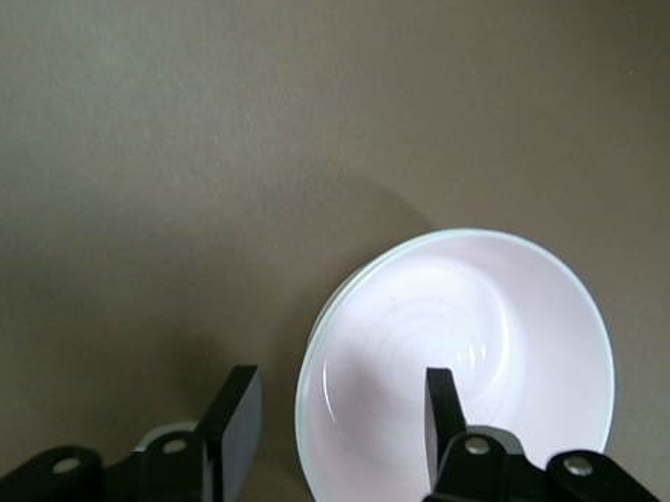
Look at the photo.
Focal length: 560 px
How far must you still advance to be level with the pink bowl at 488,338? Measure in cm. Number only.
7.4
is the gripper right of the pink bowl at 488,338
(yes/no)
no
